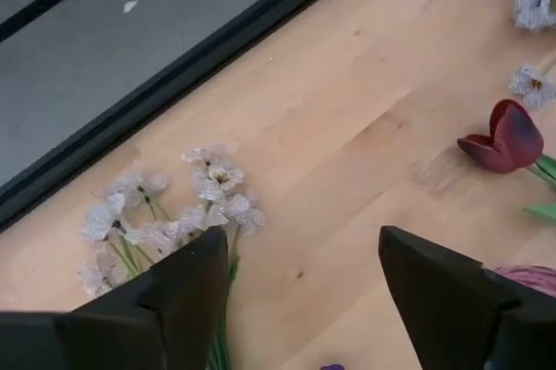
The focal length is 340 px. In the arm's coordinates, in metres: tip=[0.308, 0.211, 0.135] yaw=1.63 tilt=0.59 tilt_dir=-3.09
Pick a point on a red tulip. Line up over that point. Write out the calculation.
Red tulip: pixel (506, 138)
Where the gripper would land: (287, 261)
Offset right in the image ~ 0.149 m
Offset up in the image ~ 0.079 m
Image right, in the arm's axes = (cos(yaw), sin(yaw)) = (cos(1.63), sin(1.63)) = (-0.059, 0.998)
Image up, in the arm's axes = (-sin(yaw), cos(yaw)) = (-0.998, -0.059)
Move = offset right * image right + offset up * image up = 0.149 * (-0.059, 0.998) + 0.079 * (-0.998, -0.059) = (-0.088, 0.144) m
Goal = tip + move = (0.308, 0.211) + (-0.088, 0.144) = (0.220, 0.355) m
Length of the move = sqrt((-0.088)**2 + 0.144**2) = 0.169 m
Already lined up (within 0.02 m)? 0.169 >= 0.02, so no
